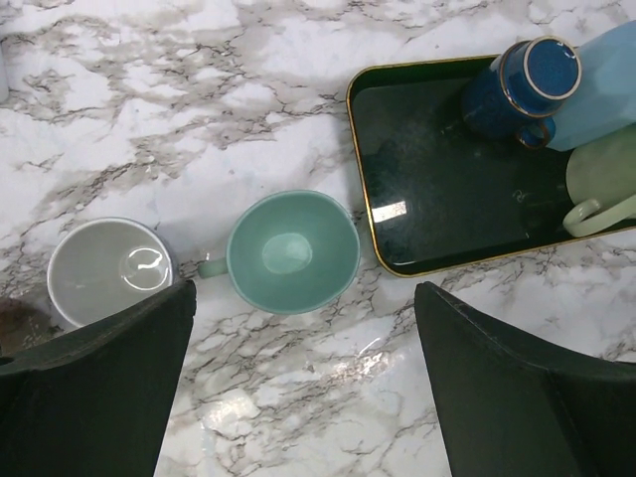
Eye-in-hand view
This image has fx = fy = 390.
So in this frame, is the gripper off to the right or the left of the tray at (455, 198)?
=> left
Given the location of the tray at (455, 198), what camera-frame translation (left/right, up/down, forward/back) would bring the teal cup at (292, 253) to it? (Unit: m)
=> 0.150 right; 0.051 up; 0.031 forward
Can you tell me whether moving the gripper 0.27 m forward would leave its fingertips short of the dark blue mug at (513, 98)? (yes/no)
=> No.
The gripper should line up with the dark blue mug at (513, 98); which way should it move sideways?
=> right
